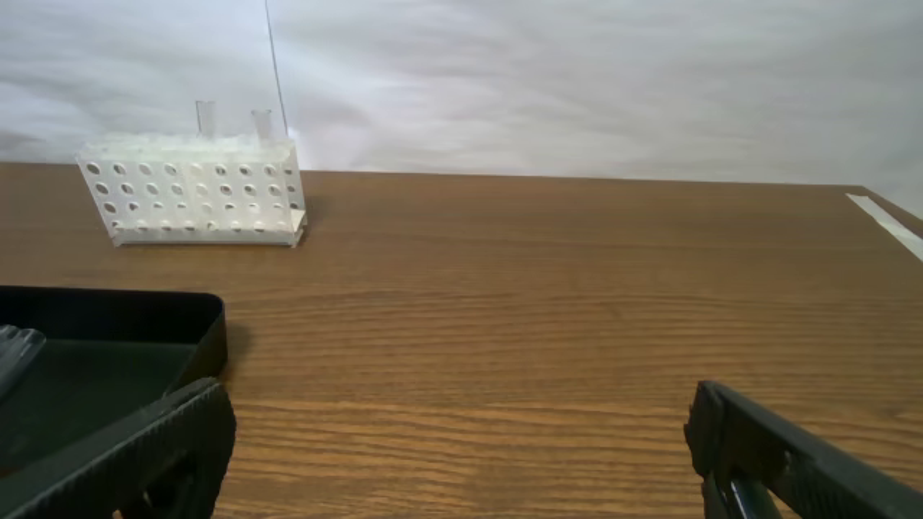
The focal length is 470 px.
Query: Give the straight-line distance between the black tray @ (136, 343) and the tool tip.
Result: 34.0 centimeters
